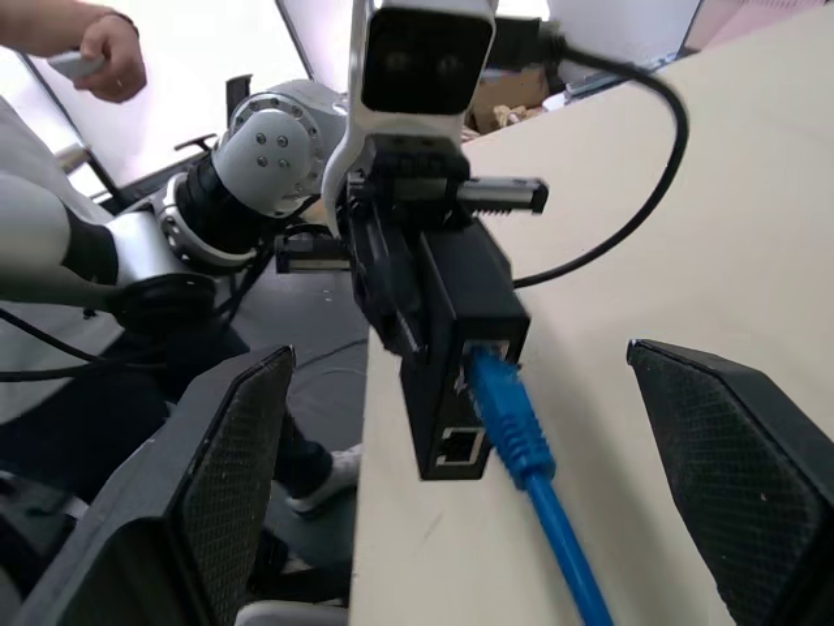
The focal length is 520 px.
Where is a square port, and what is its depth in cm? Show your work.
Location: (461, 444)
Endpoints: (439, 447), (481, 447)
Apparent span = 481 - 439 = 42 px
Actual span ≈ 1.2 cm
Distance = focal length * actual span / apparent span = 520 * 1.2 / 42 = 14.9 cm
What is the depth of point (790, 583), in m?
0.061
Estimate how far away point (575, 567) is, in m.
0.084
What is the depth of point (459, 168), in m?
0.174
